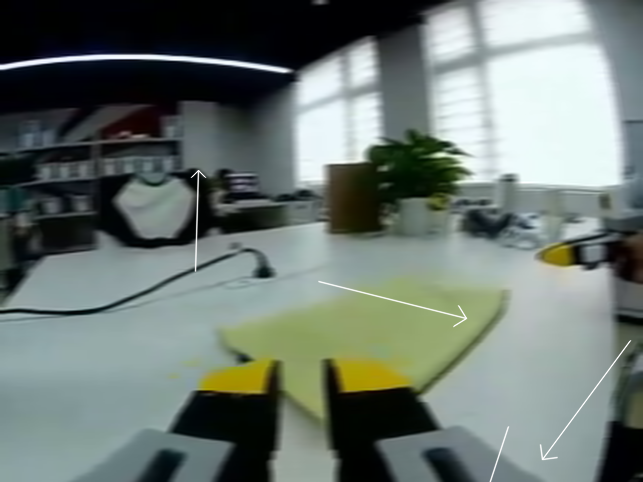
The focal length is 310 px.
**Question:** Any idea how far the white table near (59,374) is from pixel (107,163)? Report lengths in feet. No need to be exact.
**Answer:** 16 ft.

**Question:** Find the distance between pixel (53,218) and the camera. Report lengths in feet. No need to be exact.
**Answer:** 11 ft.

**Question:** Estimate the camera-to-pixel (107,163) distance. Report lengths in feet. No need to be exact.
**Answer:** 13 ft.

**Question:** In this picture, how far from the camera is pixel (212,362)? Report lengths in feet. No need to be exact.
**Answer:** 1 ft.

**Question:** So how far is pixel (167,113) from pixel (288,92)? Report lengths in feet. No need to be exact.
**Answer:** 7 ft.

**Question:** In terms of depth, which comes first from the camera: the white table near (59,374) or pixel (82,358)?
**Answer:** The white table near (59,374).

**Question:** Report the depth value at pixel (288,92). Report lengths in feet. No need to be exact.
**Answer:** 15 ft.

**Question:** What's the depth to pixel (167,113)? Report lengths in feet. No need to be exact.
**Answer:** 15 ft.

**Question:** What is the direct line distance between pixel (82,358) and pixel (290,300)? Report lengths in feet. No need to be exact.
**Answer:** 1 ft.

